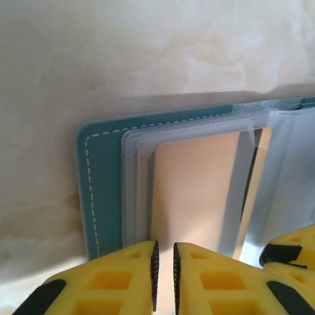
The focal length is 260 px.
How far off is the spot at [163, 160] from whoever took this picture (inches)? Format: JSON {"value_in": 3.4}
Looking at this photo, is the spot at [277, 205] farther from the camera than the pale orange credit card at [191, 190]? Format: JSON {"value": true}
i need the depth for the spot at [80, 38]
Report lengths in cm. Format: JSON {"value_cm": 6.6}
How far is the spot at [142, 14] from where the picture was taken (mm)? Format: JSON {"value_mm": 71}
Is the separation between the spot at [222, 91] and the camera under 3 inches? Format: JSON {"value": false}
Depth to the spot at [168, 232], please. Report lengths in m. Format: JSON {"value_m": 0.100}
